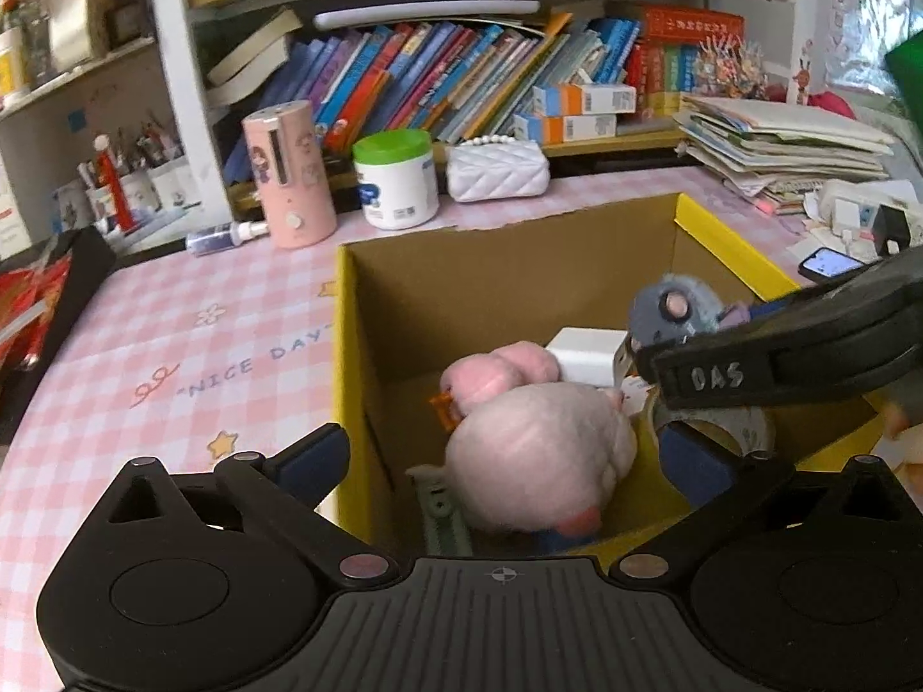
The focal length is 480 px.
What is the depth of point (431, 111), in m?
0.652
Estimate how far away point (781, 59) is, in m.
0.675
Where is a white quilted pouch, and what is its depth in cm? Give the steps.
Location: (505, 168)
Edges: (446, 173), (548, 164)
Apparent size = √((548 - 446)² + (173 - 164)²) = 102 px
Actual size ≈ 12.6 cm
Depth = focal length · actual size / apparent size = 480 · 12.6 / 102 = 59.3 cm
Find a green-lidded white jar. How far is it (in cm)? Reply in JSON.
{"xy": [395, 171], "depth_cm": 50.7}
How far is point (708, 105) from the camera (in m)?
0.593
